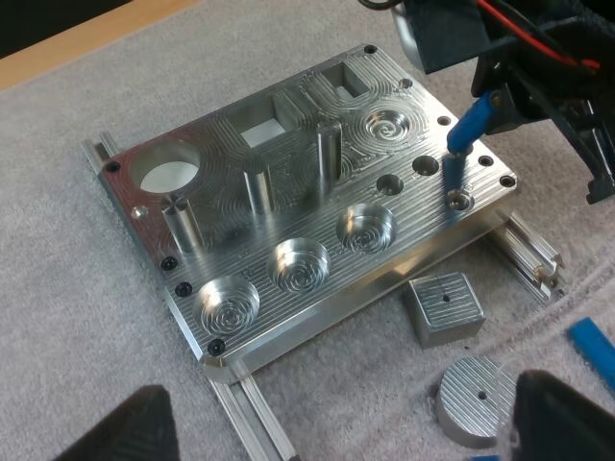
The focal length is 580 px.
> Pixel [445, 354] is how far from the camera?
The depth is 396 mm.
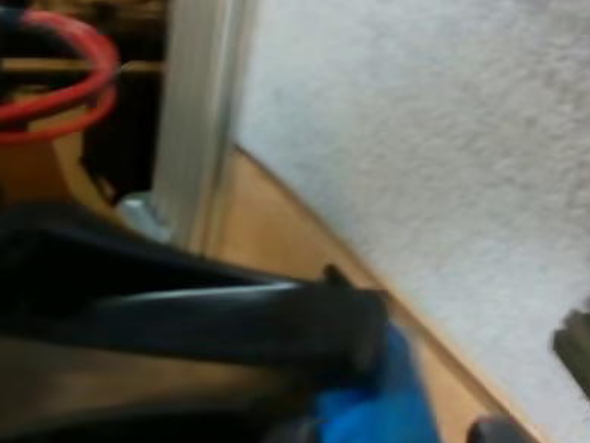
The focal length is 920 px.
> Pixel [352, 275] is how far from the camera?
The depth is 483 mm.
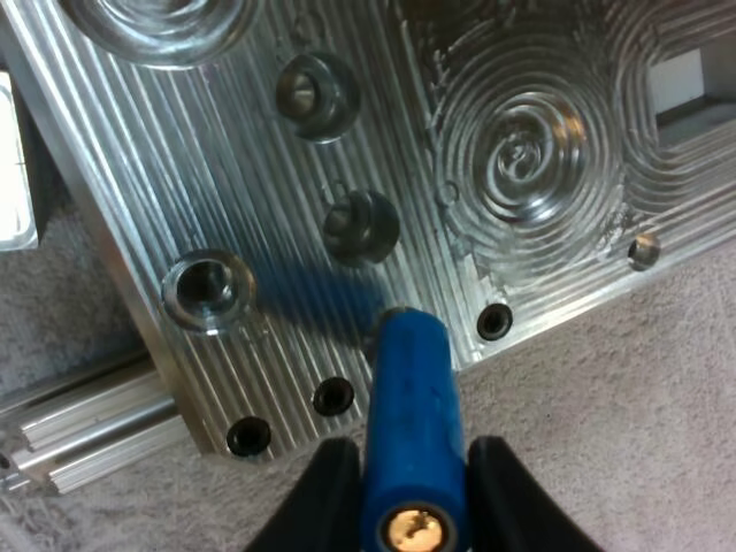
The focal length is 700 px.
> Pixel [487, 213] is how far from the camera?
The depth is 172 mm.
